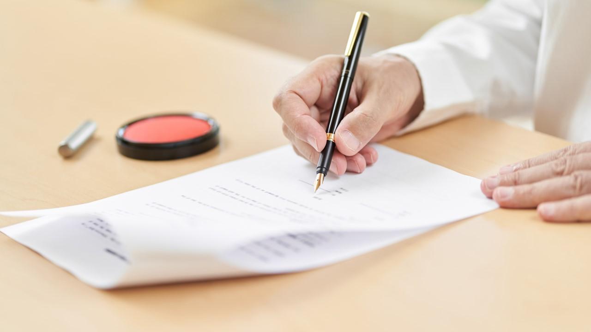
Q1. How long do you think the black ink pad case is? Use a full sentence.
A1. At its longest, the black ink pad case measures roughly 0.075 metres.

Q2. wondering how long the fountain pen at (342,93) is
Use a full sentence.
A2. The object referred to as the fountain pen at (342,93) is roughly 0.130 metres long.

Q3. Roughly how far is the fountain pen at (342,93) from the gold pen clip at (354,32) in the actual scene? Use a full sentence.
A3. In the real scene, the fountain pen at (342,93) and the gold pen clip at (354,32) are separated by 0.057 metres, point to point.

